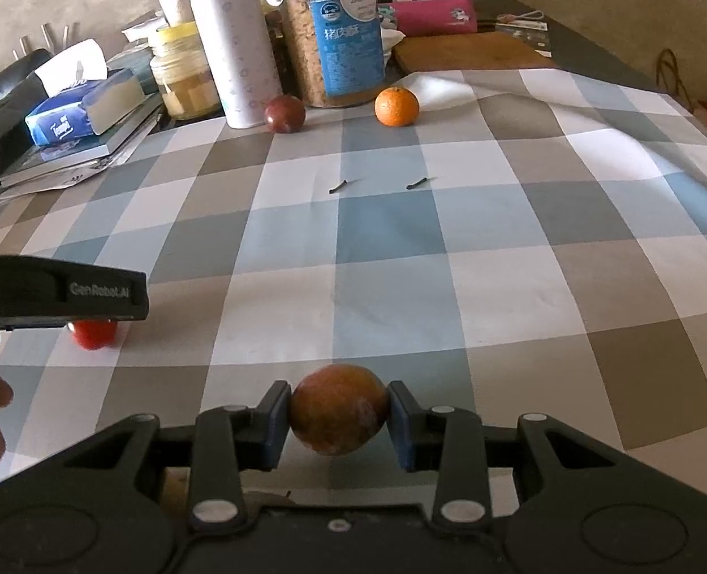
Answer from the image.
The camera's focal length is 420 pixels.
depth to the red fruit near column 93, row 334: 21.6cm
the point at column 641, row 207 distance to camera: 24.7cm
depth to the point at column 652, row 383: 16.5cm
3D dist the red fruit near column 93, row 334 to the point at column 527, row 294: 24.8cm
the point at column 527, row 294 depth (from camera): 21.3cm
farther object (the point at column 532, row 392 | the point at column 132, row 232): the point at column 132, row 232
